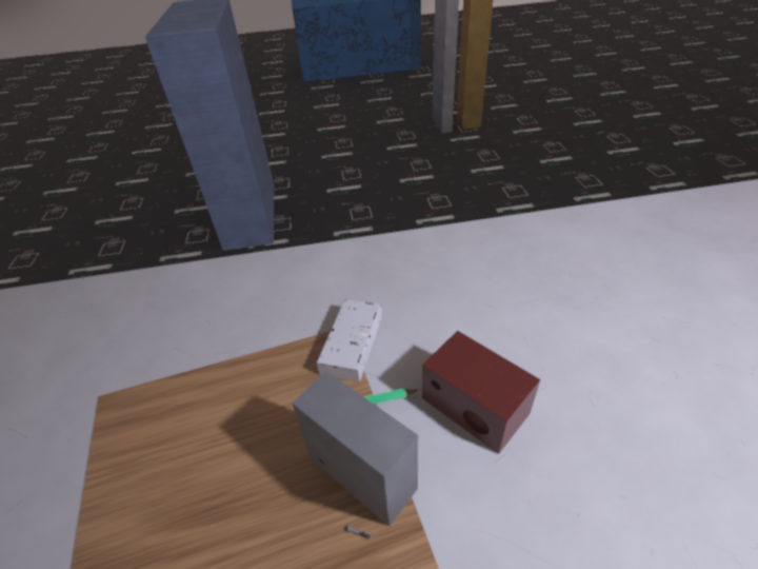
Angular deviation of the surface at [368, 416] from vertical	90°
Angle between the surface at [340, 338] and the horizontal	0°
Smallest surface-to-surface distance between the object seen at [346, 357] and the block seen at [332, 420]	50 millimeters
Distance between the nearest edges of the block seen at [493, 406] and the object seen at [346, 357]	62 millimeters
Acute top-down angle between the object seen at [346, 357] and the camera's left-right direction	76°
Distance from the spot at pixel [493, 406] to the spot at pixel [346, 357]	147 millimeters
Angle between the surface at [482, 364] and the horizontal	0°
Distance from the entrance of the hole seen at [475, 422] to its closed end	5 millimeters
